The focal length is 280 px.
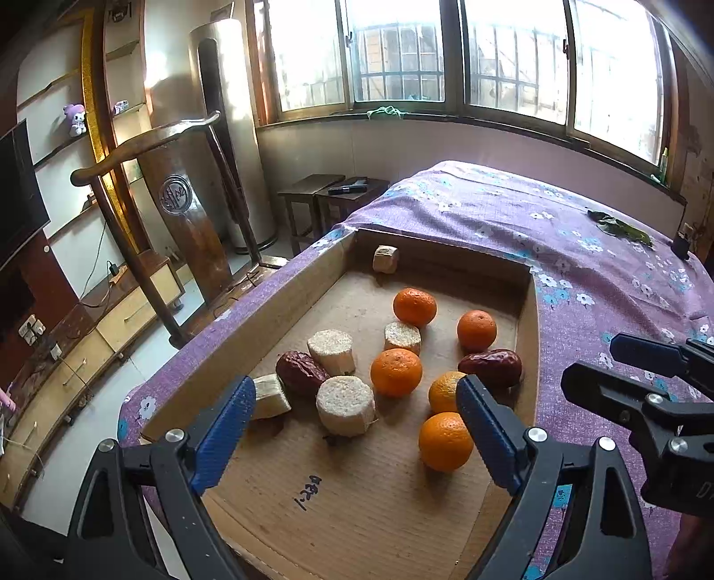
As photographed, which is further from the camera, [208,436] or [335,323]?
[335,323]

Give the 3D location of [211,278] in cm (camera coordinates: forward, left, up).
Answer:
(69.1, 40.5, 6.4)

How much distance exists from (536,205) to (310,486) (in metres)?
0.601

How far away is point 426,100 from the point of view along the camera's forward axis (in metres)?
1.190

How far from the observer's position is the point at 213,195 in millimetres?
1610

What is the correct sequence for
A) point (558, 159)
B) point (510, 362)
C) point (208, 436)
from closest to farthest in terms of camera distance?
point (208, 436), point (510, 362), point (558, 159)

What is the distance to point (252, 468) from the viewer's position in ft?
0.472

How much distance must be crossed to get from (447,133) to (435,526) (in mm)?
1463

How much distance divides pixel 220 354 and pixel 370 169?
5.066 feet

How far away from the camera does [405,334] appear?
0.684 ft

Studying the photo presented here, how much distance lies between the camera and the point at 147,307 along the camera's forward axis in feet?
4.071

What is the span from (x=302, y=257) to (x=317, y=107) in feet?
5.573

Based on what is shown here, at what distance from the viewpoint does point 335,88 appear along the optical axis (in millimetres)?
1424

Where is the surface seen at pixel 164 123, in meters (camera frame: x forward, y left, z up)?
(1.157, 1.238, 1.145)

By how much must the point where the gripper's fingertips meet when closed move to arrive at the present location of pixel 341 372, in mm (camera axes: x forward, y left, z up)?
(61, 11, -17)

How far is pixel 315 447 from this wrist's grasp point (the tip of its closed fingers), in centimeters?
6.9

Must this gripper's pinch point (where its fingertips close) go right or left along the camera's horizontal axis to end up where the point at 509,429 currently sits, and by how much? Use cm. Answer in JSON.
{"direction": "right", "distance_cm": 4.9}

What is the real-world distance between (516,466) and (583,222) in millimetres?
588

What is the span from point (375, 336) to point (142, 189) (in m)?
1.961

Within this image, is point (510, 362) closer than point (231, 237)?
Yes

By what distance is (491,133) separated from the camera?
101.6cm

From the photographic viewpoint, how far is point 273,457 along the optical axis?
0.496ft

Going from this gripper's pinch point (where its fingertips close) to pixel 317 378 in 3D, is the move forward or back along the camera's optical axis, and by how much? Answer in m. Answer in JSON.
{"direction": "forward", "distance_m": 0.043}

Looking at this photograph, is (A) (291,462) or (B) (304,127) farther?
(B) (304,127)

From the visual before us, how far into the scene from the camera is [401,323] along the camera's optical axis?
8.57 inches

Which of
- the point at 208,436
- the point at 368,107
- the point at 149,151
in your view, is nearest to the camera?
the point at 208,436

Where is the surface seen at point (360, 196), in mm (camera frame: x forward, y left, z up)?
(1295, -21, 521)
